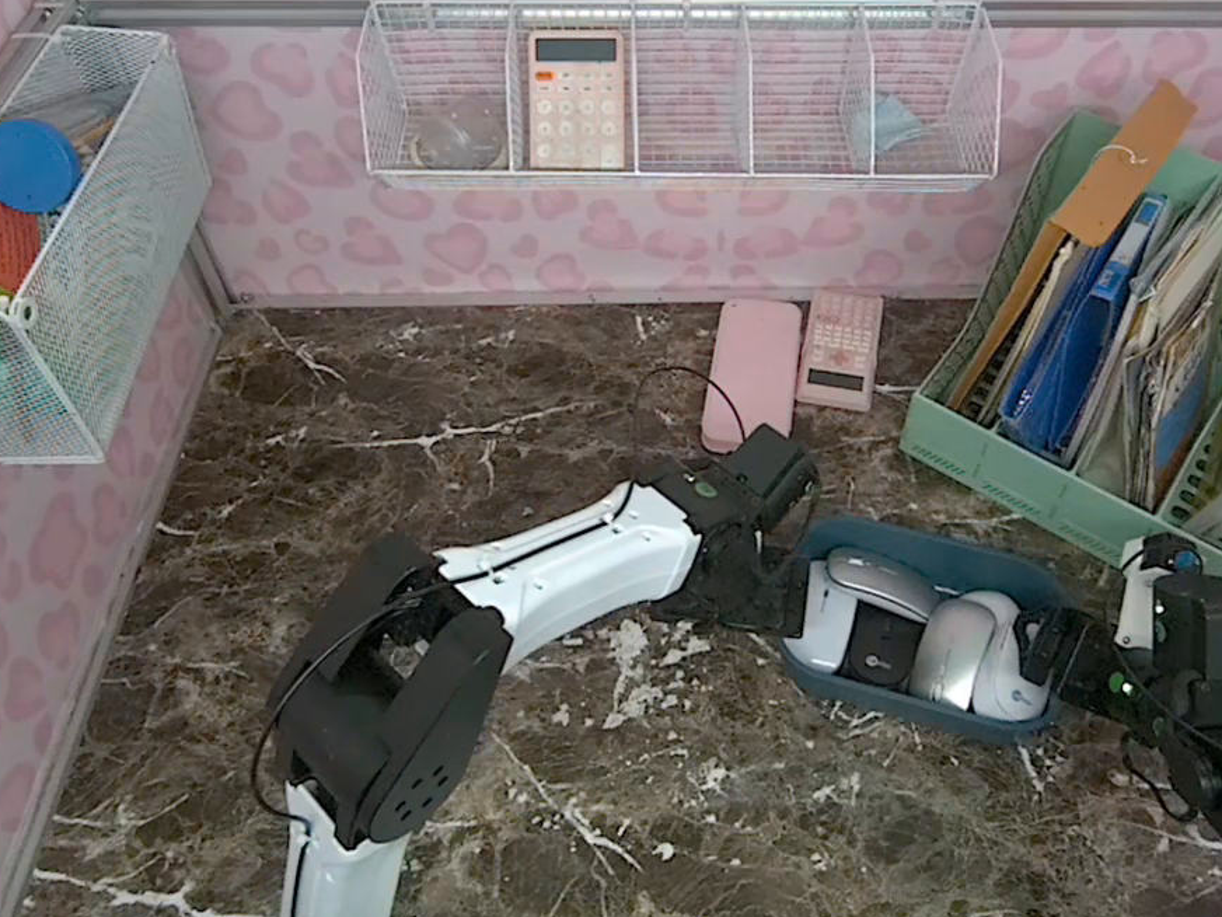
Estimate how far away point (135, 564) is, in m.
1.061
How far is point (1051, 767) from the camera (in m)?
0.881
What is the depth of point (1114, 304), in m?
0.914
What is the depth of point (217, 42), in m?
1.027
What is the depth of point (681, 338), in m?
1.193
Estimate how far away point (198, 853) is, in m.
0.843
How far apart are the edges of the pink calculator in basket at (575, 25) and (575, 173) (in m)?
0.133
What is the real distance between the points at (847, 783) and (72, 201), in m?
0.754
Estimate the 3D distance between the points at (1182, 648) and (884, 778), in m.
0.288
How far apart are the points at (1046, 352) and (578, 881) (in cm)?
60.1
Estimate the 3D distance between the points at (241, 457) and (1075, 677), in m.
0.825
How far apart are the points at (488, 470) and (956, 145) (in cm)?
56.9
